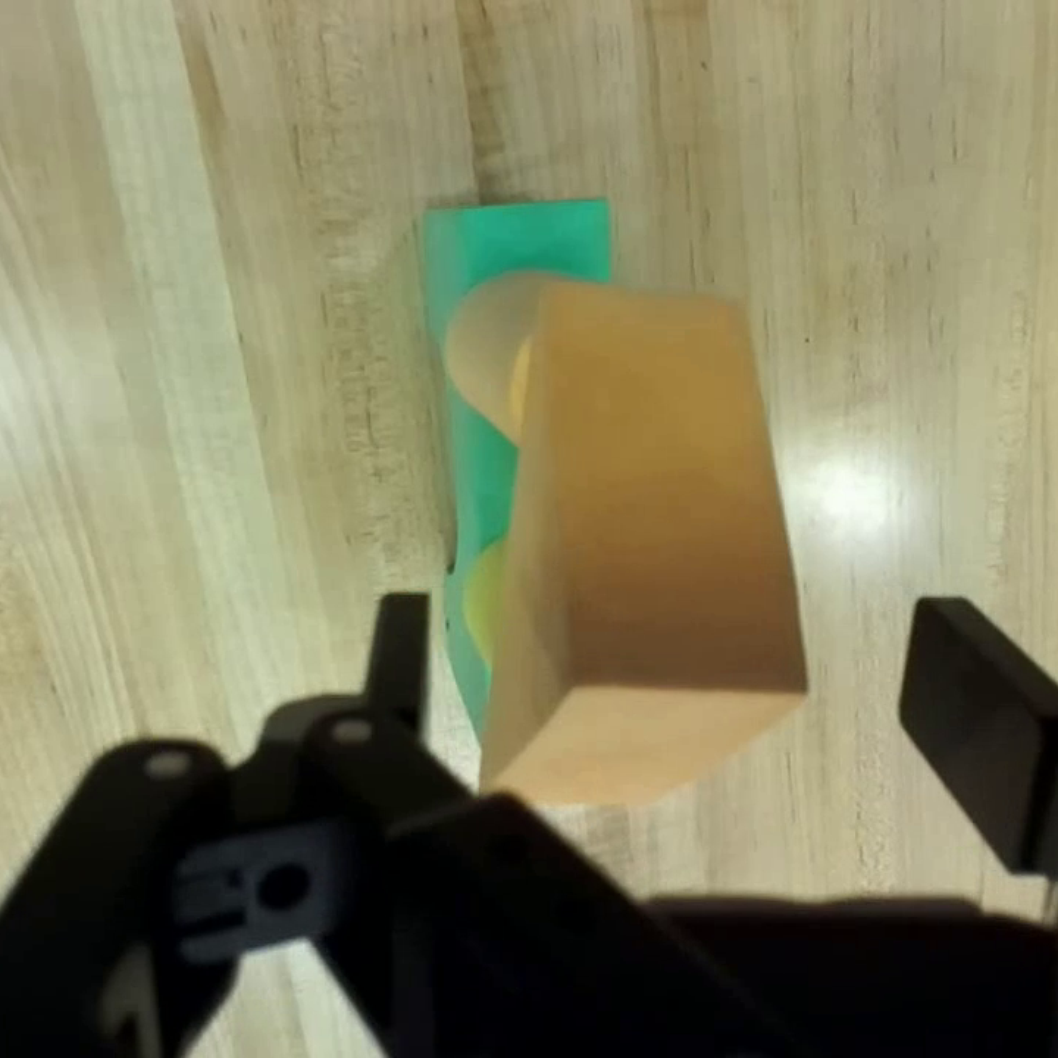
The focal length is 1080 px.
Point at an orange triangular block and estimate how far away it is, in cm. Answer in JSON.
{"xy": [663, 485], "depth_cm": 16.7}
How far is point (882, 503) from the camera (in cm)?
38.8
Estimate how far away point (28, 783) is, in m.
0.360
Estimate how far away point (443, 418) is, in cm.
35.0
